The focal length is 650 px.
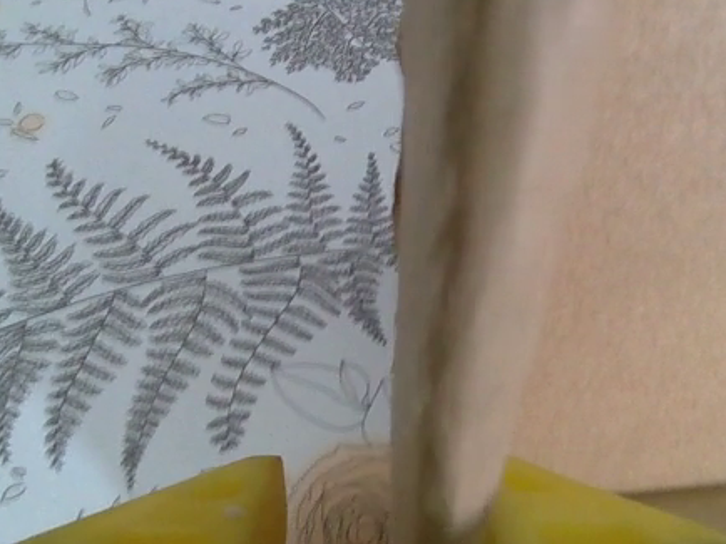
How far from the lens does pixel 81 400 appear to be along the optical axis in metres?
0.158

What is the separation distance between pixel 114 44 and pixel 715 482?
0.721 ft

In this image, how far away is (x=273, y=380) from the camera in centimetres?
16.0

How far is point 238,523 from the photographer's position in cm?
7.2

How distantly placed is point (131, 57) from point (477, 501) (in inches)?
7.72

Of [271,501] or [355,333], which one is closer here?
[271,501]

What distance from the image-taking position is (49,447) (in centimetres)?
15.2

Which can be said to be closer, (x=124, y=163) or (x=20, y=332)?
(x=20, y=332)

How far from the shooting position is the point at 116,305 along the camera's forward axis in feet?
0.560

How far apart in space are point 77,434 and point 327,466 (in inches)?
2.33

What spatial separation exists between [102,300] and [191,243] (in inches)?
1.08

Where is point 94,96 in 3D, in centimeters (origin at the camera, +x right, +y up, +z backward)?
(-8.7, 5.7, -20.8)

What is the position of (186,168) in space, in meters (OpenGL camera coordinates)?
(-0.053, 0.031, -0.193)

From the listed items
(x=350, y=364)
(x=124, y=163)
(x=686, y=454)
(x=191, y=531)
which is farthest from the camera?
(x=124, y=163)

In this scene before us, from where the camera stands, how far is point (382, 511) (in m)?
0.146

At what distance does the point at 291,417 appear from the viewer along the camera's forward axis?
0.512ft

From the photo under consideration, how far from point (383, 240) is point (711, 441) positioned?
0.092 metres

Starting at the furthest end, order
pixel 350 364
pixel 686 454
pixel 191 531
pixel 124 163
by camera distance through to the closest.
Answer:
pixel 124 163
pixel 350 364
pixel 686 454
pixel 191 531

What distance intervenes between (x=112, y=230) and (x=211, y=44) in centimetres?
7.9

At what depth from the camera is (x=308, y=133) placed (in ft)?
0.657

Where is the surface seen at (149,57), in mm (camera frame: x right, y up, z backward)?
(-72, 73, -217)

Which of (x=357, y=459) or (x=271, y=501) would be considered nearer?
(x=271, y=501)

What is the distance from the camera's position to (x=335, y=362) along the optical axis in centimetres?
16.3
